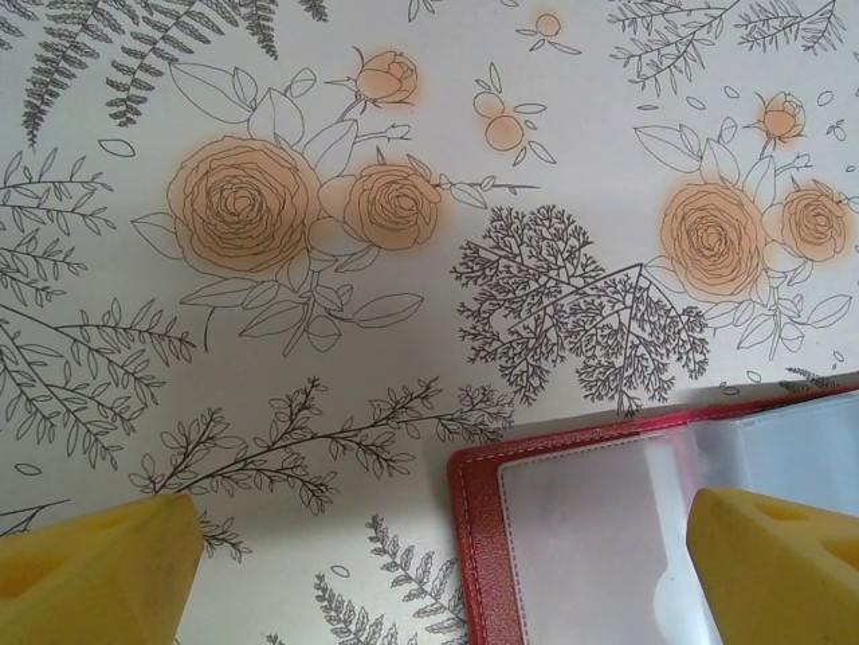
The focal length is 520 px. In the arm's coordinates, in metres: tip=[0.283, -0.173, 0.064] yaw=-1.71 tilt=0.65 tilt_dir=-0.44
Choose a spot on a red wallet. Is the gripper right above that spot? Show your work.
Red wallet: pixel (493, 577)
Going straight down, the gripper lands at: (402, 480)
Error right in the image: about 0.024 m
Error up in the image: about -0.026 m
Image right, in the arm's axes = (cos(yaw), sin(yaw)) = (cos(-1.71), sin(-1.71)) = (-0.139, -0.990)
Image up, in the arm's axes = (-sin(yaw), cos(yaw)) = (0.990, -0.139)
Move = error right * image right + error up * image up = 0.024 * (-0.139, -0.990) + (-0.026) * (0.990, -0.139) = (-0.029, -0.020) m
Target = tip + move = (0.283, -0.173) + (-0.029, -0.020) = (0.254, -0.193) m
Length of the move = sqrt((-0.029)^2 + (-0.020)^2) = 0.035 m
Lined up (within 0.02 m)? 0.035 >= 0.02, so no
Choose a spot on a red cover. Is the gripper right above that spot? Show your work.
Red cover: pixel (473, 469)
Going straight down, the gripper lands at: (402, 480)
Error right in the image: about 0.018 m
Error up in the image: about 0.002 m
Image right, in the arm's axes = (cos(yaw), sin(yaw)) = (cos(-1.71), sin(-1.71)) = (-0.139, -0.990)
Image up, in the arm's axes = (-sin(yaw), cos(yaw)) = (0.990, -0.139)
Move = error right * image right + error up * image up = 0.018 * (-0.139, -0.990) + 0.002 * (0.990, -0.139) = (-0.001, -0.018) m
Target = tip + move = (0.283, -0.173) + (-0.001, -0.018) = (0.282, -0.191) m
Length of the move = sqrt((-0.001)^2 + (-0.018)^2) = 0.018 m
Lined up (within 0.02 m)? 0.018 < 0.02, so yes
